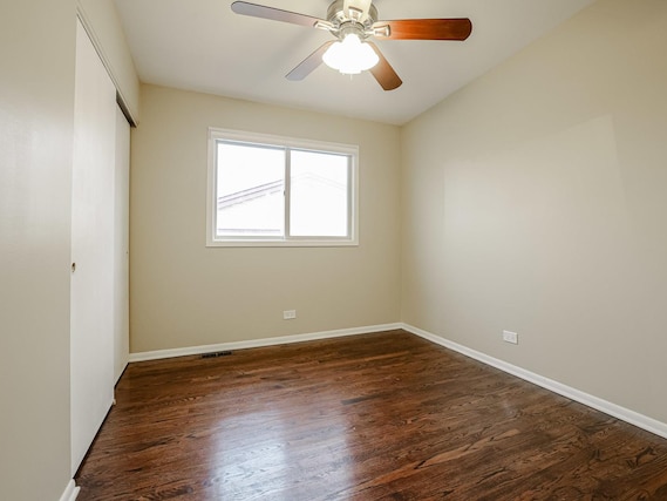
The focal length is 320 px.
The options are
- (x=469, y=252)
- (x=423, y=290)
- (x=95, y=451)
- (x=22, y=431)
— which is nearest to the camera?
(x=22, y=431)

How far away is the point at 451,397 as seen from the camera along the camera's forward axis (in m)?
2.34

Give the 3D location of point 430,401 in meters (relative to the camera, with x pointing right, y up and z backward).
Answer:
(0.70, -1.09, -2.27)

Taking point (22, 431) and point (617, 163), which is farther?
point (617, 163)

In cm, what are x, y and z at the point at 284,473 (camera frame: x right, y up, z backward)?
(-24, -109, -158)

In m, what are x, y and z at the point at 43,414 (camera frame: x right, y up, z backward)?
(-1.05, -0.60, -1.21)

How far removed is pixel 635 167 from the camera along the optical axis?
193cm

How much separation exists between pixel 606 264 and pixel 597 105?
42.9 inches

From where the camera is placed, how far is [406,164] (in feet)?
13.7

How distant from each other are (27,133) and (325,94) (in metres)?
2.74

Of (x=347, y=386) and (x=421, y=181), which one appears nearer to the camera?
(x=347, y=386)

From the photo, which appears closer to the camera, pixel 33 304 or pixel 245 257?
pixel 33 304

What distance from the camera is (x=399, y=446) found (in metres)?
1.77

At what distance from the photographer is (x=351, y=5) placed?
72.1 inches

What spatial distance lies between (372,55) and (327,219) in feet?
7.14

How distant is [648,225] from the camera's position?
187cm

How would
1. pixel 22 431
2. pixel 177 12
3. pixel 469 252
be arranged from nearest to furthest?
pixel 22 431 → pixel 177 12 → pixel 469 252

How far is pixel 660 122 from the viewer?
71.5 inches

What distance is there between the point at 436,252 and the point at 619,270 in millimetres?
1770

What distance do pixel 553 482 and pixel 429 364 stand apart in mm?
1521

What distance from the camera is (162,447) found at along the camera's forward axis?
1.80m

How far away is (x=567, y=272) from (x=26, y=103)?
121 inches

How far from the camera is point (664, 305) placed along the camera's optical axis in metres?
1.82
